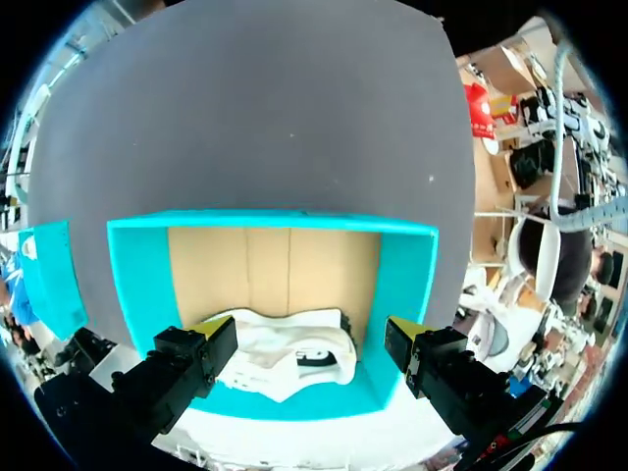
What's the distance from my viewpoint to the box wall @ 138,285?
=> About 207 millimetres
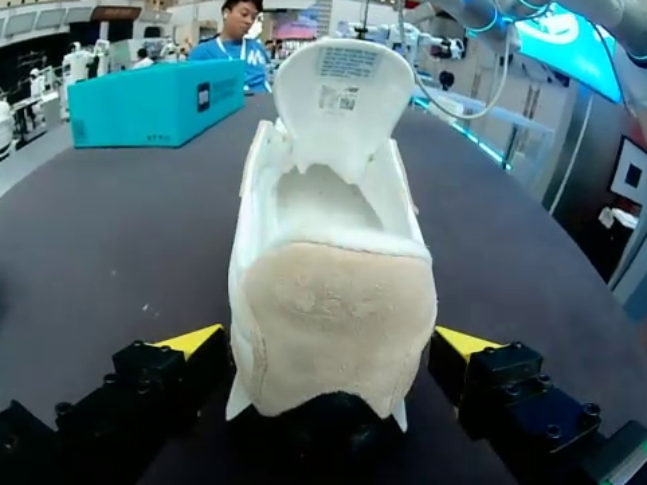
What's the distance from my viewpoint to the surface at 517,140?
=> About 2422 millimetres
